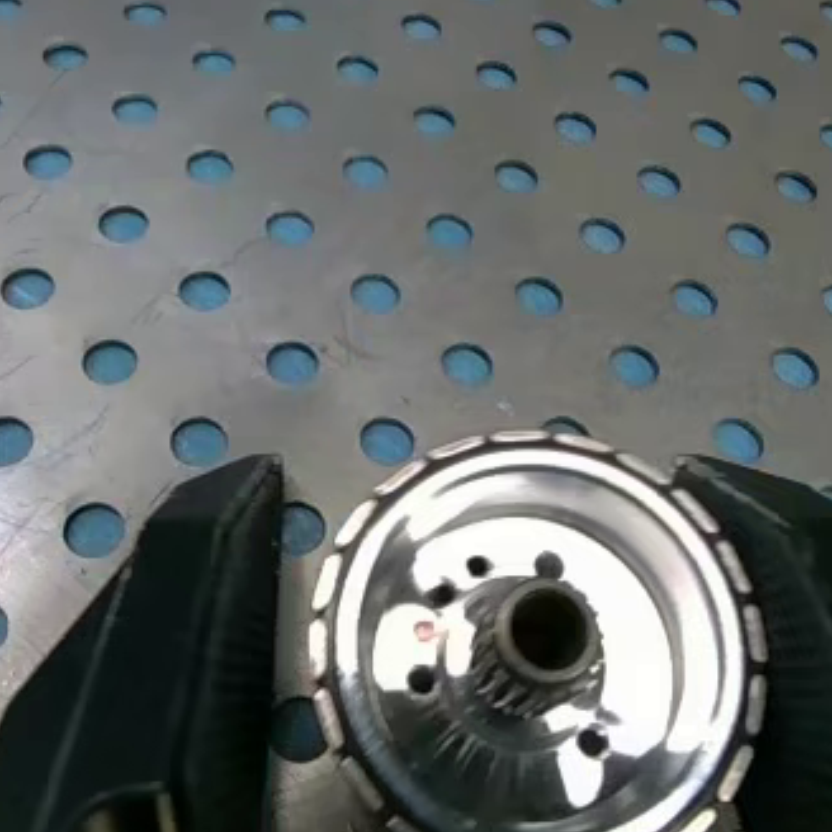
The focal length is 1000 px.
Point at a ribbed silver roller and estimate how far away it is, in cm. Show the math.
Position in the image: (539, 627)
Edges: (315, 659), (759, 659)
Apparent span = 759 − 315 = 444 px
Actual span ≈ 3.7 cm
Depth = focal length × actual span / apparent span = 1000 × 3.7 / 444 = 8.3 cm
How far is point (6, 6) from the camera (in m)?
0.153
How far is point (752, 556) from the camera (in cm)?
8.9
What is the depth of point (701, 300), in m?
0.138
